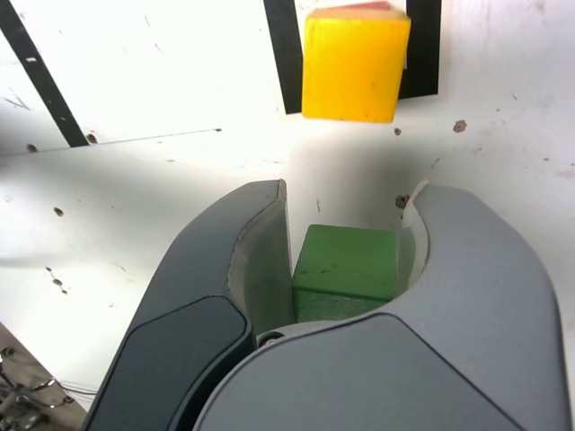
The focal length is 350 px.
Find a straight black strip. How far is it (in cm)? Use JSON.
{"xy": [14, 31], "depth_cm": 24.3}
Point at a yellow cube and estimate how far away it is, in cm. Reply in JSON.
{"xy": [356, 44], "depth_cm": 13.1}
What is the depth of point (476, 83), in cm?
20.8
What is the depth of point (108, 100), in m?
0.260
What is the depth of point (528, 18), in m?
0.185
